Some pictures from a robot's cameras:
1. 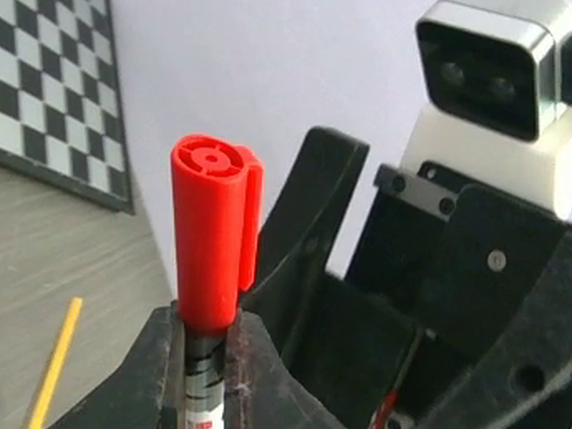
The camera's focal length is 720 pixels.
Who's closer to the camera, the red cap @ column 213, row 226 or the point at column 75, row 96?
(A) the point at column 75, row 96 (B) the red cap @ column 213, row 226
B
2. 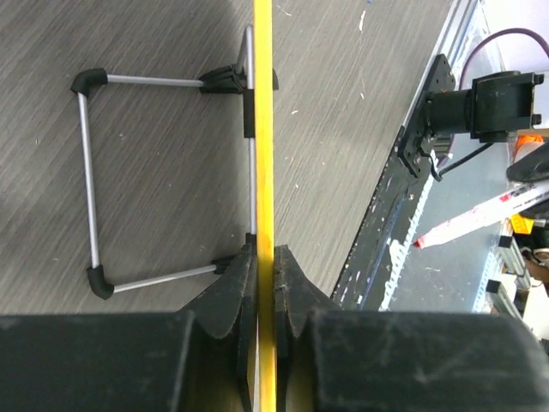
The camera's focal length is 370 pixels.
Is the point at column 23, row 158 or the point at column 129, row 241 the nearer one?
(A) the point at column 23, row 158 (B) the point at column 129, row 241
A
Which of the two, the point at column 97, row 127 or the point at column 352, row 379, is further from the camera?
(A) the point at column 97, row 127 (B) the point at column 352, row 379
A
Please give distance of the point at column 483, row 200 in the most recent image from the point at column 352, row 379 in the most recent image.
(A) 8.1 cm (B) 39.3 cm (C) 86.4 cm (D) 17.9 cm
C
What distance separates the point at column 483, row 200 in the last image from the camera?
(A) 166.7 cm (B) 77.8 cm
B
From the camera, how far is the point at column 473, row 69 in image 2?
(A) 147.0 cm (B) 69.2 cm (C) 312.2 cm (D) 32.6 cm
B
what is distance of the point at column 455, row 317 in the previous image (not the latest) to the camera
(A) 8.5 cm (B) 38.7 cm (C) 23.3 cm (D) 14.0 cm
C
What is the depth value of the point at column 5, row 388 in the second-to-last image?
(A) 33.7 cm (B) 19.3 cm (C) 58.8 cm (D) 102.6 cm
C
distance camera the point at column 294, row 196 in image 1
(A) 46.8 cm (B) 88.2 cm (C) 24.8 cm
C
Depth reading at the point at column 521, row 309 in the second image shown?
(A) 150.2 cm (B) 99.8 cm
B
